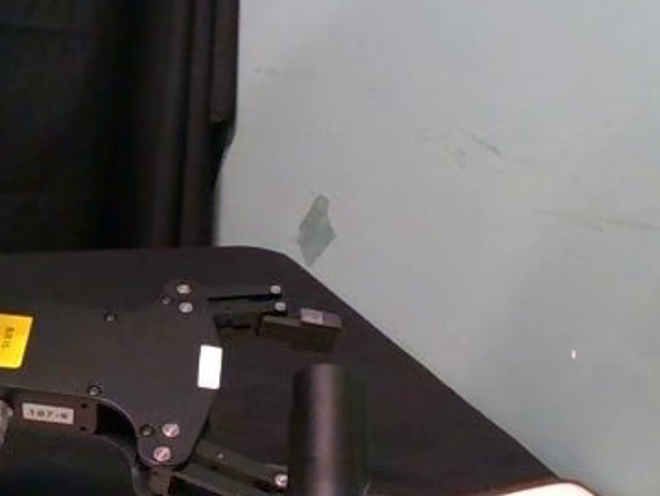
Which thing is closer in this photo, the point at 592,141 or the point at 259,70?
the point at 592,141

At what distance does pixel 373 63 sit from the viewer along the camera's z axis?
65.7cm

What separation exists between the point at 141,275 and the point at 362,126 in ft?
0.81

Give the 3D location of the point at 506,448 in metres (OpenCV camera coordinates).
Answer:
(0.119, 0.137, 0.492)

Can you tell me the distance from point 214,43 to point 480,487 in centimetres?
62.8

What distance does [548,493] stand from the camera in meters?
0.45

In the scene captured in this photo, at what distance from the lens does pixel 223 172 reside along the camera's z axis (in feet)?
3.10

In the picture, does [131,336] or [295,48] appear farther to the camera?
[295,48]

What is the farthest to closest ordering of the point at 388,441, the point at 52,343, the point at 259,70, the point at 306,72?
1. the point at 259,70
2. the point at 306,72
3. the point at 388,441
4. the point at 52,343

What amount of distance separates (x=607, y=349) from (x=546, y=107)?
0.16m

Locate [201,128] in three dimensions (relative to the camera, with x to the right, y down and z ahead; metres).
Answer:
(-0.158, -0.147, 0.897)

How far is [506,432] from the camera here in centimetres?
52.2

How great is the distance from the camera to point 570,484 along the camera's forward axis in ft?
1.51

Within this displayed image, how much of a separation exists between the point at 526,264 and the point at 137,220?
1.839 ft

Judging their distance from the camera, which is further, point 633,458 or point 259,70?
point 259,70

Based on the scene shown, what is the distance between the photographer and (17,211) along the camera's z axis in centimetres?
85.5

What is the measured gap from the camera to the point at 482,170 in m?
0.55

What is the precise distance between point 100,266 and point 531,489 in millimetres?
428

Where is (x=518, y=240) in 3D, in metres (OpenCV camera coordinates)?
(0.131, -0.005, 0.516)

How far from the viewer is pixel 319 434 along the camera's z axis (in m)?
0.17

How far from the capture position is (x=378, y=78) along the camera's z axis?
650 mm

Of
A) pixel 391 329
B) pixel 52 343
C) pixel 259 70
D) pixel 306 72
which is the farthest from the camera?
pixel 259 70

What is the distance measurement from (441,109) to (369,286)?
179mm
